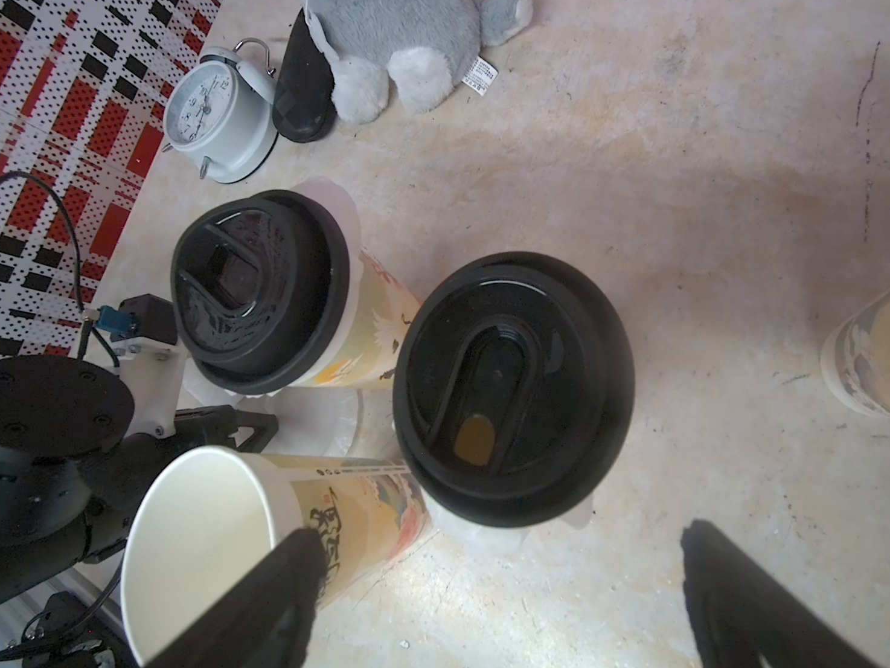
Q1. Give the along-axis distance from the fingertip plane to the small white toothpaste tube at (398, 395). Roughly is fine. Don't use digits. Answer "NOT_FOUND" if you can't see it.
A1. NOT_FOUND

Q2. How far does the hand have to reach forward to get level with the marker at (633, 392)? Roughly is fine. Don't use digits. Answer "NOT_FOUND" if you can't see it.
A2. NOT_FOUND

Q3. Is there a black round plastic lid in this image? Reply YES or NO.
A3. YES

